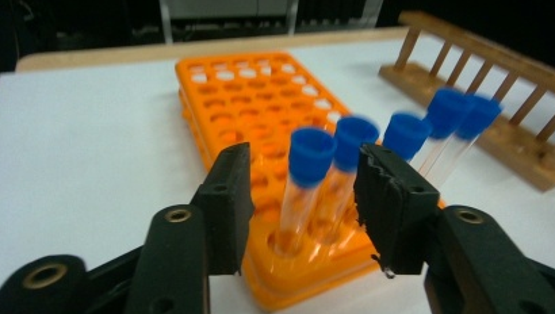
[INFO] pixel (543, 163) z distance from camera (inches): 10.9
[INFO] measured depth of the end tube at (302, 184) (inches): 4.3
[INFO] pixel (18, 22)/pixel (104, 274) farther from lens: pixel (18, 22)
[INFO] pixel (387, 199) depth from viewpoint (inches): 3.0
[INFO] pixel (264, 115) depth (from camera) (inches): 9.1
